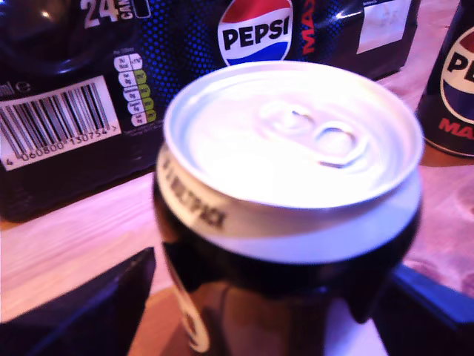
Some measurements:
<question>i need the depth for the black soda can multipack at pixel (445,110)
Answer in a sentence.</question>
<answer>I'd estimate 23.1 centimeters.</answer>
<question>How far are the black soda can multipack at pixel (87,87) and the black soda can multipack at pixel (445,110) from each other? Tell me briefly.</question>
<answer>Roughly 22.8 centimeters.</answer>
